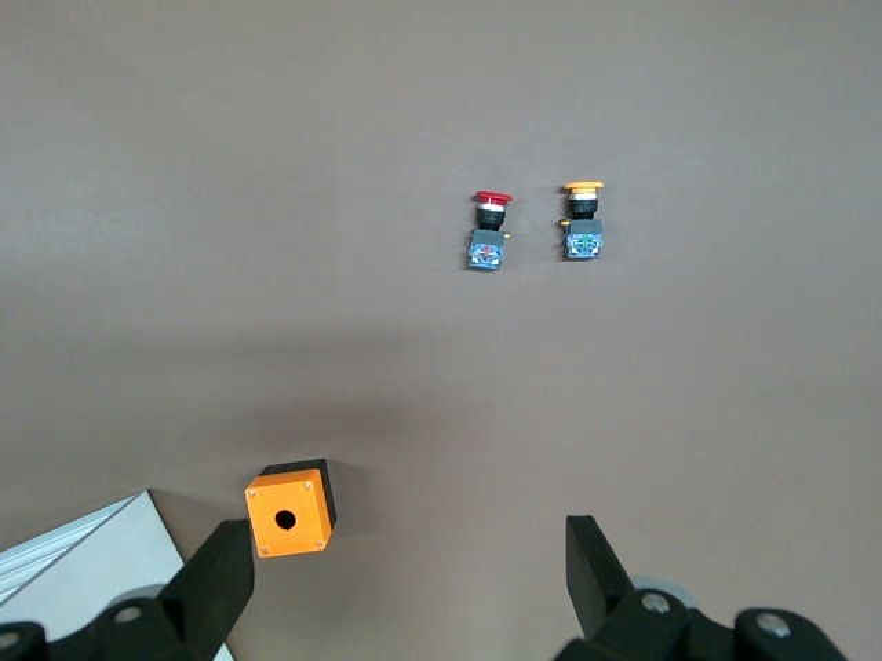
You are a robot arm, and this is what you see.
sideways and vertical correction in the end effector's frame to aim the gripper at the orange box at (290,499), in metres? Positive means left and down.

[0.14, 0.16]

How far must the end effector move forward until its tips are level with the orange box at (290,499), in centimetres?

37

